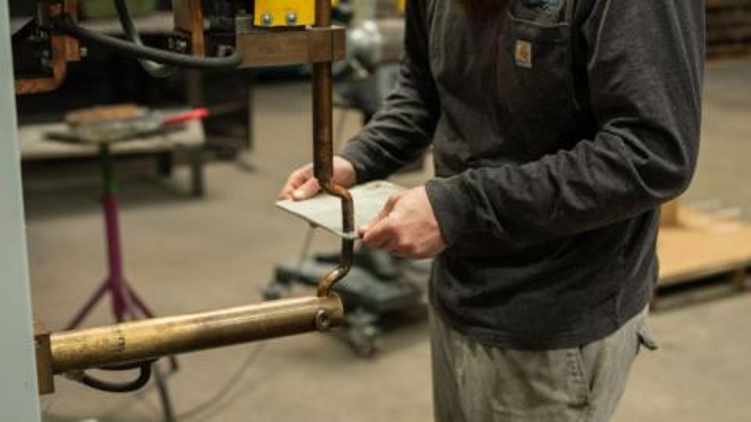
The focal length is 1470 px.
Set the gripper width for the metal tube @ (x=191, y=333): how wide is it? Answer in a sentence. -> Side to side, the width of the metal tube @ (x=191, y=333) is about 0.05 m.
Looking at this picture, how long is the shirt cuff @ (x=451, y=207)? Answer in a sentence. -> Lengthwise, the shirt cuff @ (x=451, y=207) comes in at around 0.10 m.
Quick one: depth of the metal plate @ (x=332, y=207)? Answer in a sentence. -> The distance between the camera and the metal plate @ (x=332, y=207) comes out to 2.42 m.
